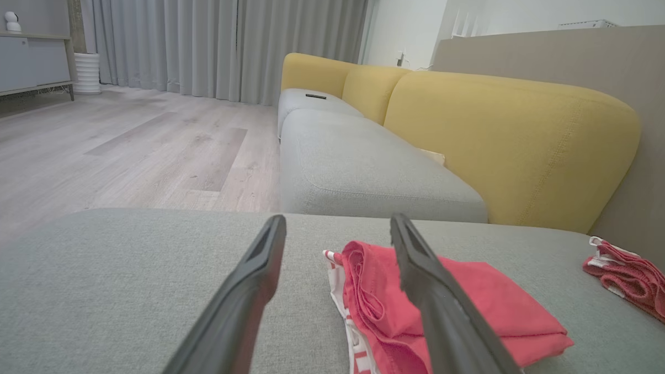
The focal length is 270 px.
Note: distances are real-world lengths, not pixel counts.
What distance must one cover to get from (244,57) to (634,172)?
359.6 cm

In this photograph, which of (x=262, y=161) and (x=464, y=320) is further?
(x=262, y=161)

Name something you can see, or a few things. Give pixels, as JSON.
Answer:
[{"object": "garment", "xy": [479, 303]}]

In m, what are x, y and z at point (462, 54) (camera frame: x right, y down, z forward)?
(0.732, -0.750, 1.523)

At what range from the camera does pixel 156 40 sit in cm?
309.0

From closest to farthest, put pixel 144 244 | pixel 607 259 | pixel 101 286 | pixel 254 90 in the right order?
1. pixel 101 286
2. pixel 144 244
3. pixel 607 259
4. pixel 254 90

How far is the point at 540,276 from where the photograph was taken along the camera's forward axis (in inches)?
14.24

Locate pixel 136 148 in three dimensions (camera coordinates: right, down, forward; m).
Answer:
(-1.120, -0.223, 1.540)

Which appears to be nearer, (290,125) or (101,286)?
(101,286)

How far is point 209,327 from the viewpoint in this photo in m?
0.060

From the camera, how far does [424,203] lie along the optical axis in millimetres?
698

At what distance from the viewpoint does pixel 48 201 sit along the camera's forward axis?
0.942 metres

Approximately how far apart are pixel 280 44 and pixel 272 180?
8.429 ft

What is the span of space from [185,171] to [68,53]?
185.6 centimetres

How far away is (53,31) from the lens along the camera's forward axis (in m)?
2.301

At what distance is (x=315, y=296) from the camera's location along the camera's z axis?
271 millimetres

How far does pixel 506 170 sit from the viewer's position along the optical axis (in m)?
0.767

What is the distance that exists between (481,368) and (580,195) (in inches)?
35.74
